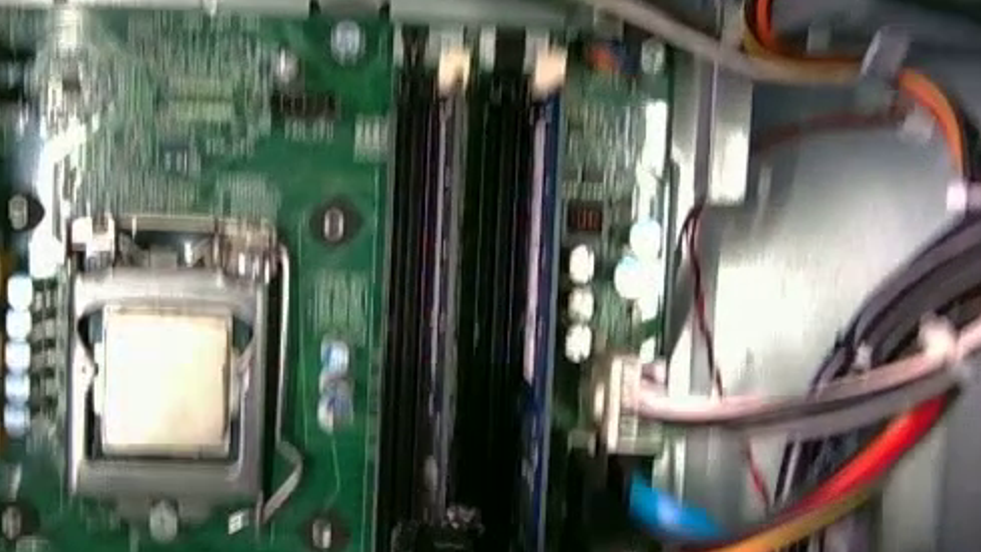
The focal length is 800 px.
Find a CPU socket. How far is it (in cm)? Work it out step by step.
Pixel: (169, 356)
Endpoints: (165, 498), (172, 219)
Span in the image = √((172 - 165)² + (498 - 219)²) = 279 px
Real span ≈ 6.6 cm
Distance from the camera = focal length × real span / span in the image = 800 × 6.6 / 279 = 18.9 cm
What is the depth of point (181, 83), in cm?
18.9
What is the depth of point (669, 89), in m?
0.191
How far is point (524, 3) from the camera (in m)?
0.195
